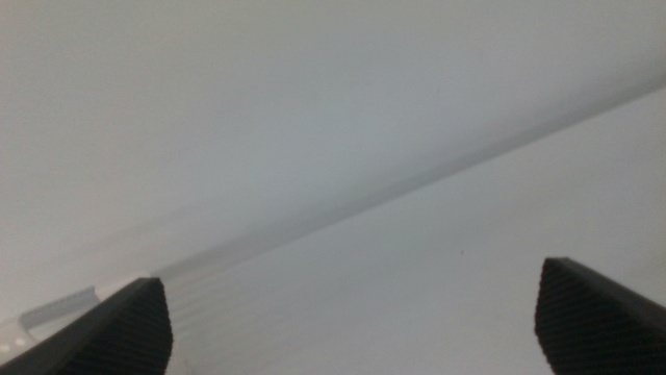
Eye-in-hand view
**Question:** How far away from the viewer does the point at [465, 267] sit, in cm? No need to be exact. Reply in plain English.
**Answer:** It's roughly 59 cm from the lens.

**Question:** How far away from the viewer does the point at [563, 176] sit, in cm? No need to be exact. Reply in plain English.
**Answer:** It's roughly 67 cm from the lens.

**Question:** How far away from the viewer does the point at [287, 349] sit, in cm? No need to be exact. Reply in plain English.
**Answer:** It's roughly 56 cm from the lens.

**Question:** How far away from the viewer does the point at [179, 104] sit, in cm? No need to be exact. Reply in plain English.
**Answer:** It's roughly 55 cm from the lens.

